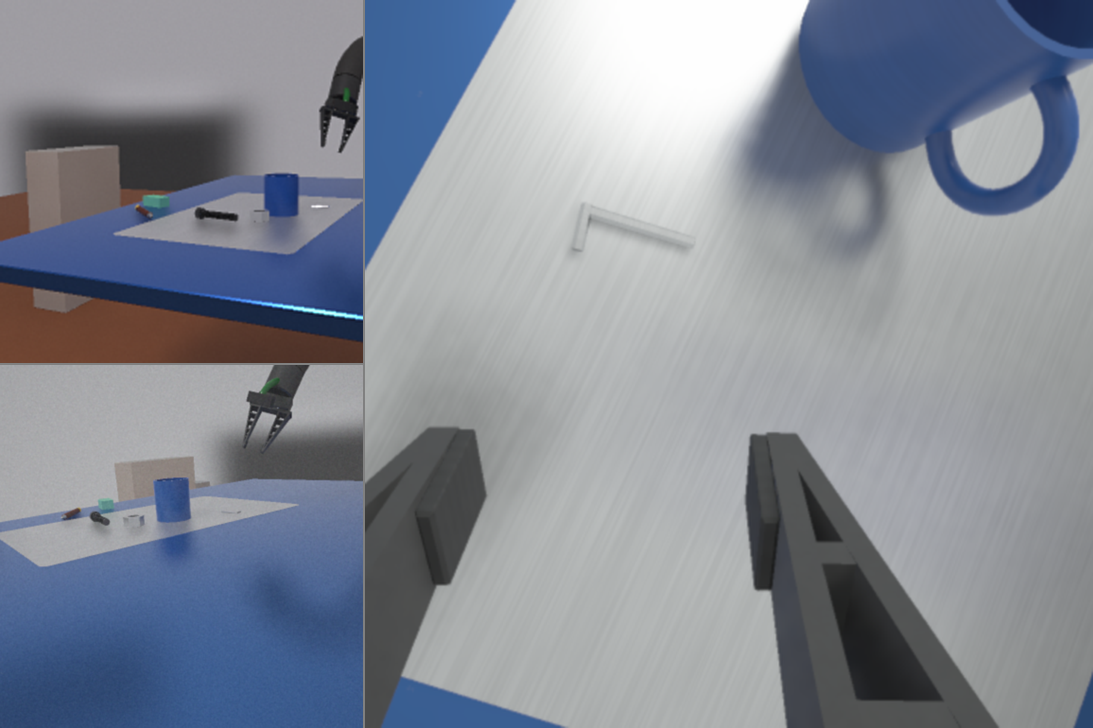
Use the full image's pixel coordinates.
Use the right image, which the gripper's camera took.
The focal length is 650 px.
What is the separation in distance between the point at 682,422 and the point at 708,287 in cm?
5.1

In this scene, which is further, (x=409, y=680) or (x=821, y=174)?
(x=821, y=174)

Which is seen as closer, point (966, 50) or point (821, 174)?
point (966, 50)

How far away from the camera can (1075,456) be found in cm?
31.3

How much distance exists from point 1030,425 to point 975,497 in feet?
0.144

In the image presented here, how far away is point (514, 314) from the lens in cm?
21.5

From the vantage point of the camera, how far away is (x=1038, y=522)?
30.5 centimetres

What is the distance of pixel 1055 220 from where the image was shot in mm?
308

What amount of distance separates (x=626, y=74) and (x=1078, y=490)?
271mm

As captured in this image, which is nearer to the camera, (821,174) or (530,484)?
(530,484)

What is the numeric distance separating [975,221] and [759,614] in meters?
0.190

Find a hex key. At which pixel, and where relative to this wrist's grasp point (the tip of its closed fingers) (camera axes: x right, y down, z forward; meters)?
[626,223], offset (-0.020, -0.064, 0.134)

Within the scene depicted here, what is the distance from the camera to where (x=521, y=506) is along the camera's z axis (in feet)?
0.709

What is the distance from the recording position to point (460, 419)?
208mm

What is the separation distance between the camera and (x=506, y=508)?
214 millimetres

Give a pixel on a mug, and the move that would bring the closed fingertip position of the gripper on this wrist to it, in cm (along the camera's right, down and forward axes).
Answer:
(960, 76), offset (8.9, -10.5, 11.7)

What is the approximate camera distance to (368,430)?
0.198 metres

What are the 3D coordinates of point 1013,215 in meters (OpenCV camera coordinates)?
(0.127, -0.066, 0.298)

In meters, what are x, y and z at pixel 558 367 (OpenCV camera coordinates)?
(-0.059, 0.001, 0.221)
